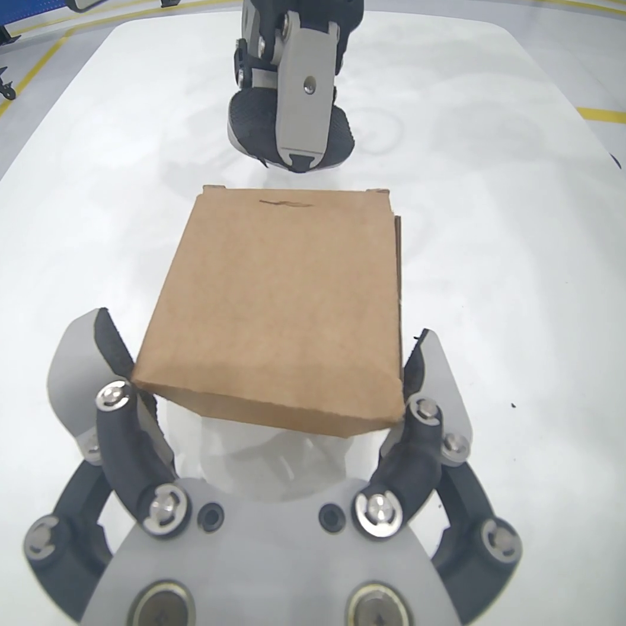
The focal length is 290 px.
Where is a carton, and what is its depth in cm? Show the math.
Pixel: (281, 286)
Opposite edges: (155, 309), (400, 314)
Size in pixels = √((400 − 155)² + (314 − 309)²) = 245 px
True size ≈ 8.3 cm
Depth = focal length × true size / size in pixels = 290 × 8.3 / 245 = 9.8 cm
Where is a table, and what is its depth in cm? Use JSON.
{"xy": [507, 267], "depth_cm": 19.0}
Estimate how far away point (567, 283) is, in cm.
18.2
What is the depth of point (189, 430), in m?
0.152
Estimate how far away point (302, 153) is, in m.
0.148
